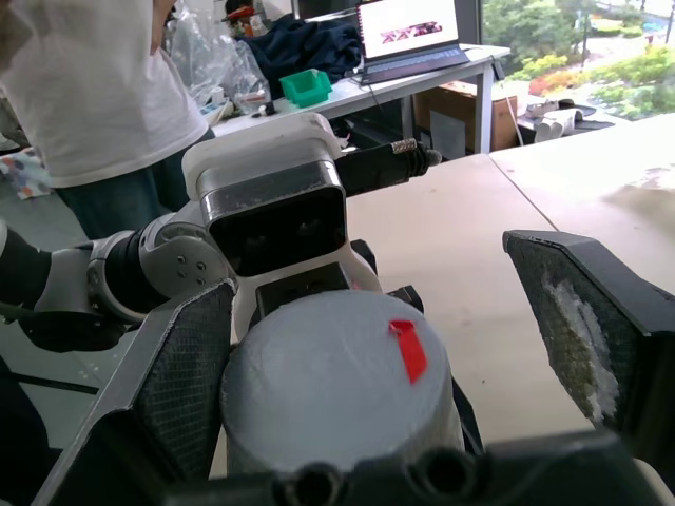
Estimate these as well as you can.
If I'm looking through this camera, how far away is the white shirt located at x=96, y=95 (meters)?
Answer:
0.904m
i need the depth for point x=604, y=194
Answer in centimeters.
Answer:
45.8cm
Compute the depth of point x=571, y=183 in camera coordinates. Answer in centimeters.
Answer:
49.2cm
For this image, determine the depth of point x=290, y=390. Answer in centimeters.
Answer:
8.4cm
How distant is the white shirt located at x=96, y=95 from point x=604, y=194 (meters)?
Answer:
0.980m
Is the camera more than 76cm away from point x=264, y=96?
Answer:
yes
